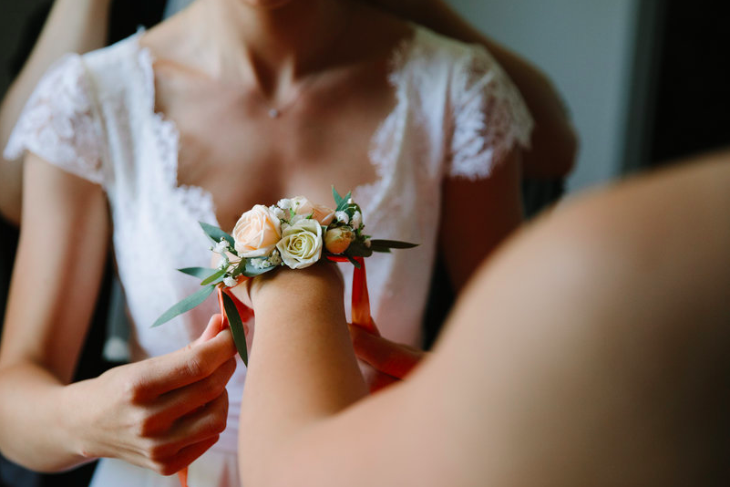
Straight-line distance, the thin gold necklace at (308, 83) to the orange ribbon at (359, 295): 244 millimeters.
Measured from the camera, the lace sleeve at (485, 117) is 774 millimeters away.
The range from the camera to the orange ribbon at (359, 295) is 613 millimeters.
